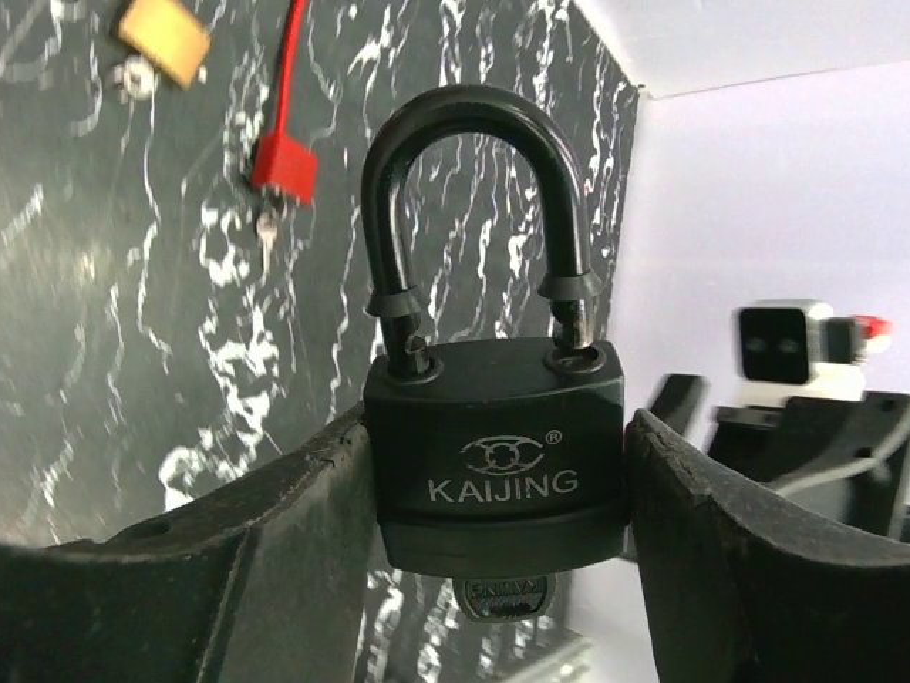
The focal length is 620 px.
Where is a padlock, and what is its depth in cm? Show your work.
Position in the image: (489, 411)
Edge pixels: (483, 87), (499, 578)
Span in pixels = √((499 - 483)² + (578 - 87)²) = 491 px
Real span ≈ 9.7 cm
Distance = focal length × real span / span in pixels = 620 × 9.7 / 491 = 12.2 cm
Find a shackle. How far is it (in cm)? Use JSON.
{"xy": [457, 110], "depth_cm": 10.4}
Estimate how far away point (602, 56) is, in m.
0.721
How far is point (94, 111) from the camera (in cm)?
28.0
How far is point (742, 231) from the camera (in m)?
0.765
